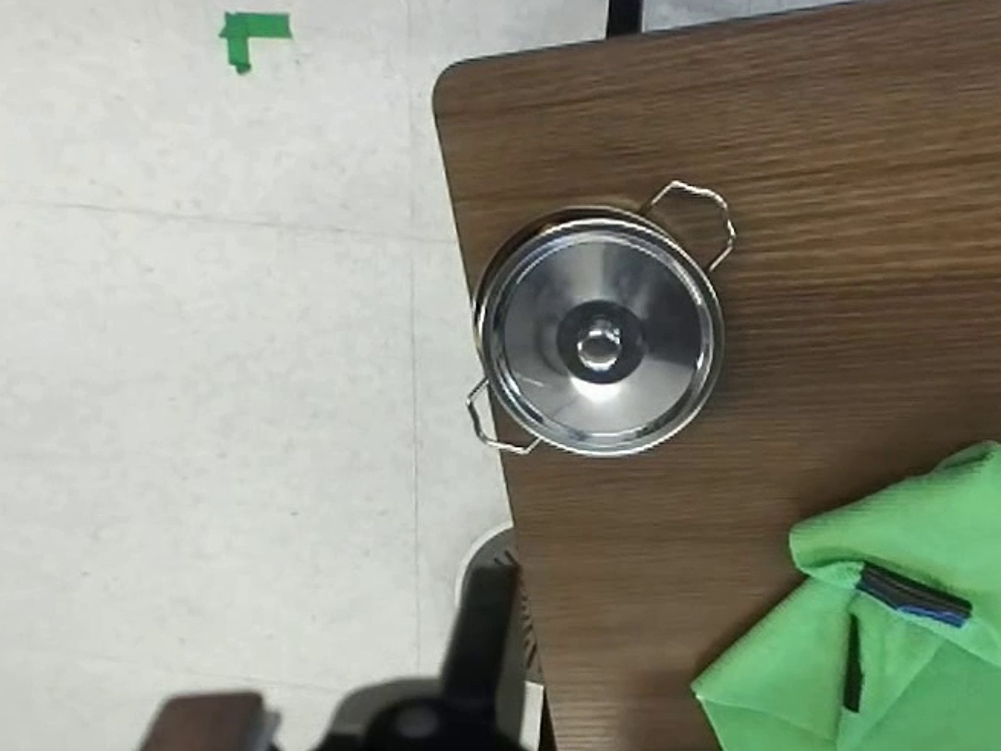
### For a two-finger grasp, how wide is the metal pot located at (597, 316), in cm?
10.7 cm

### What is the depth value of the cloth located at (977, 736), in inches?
21.5 in

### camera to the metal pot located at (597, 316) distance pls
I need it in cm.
46.7 cm

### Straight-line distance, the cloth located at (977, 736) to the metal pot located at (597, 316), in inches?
10.9 in

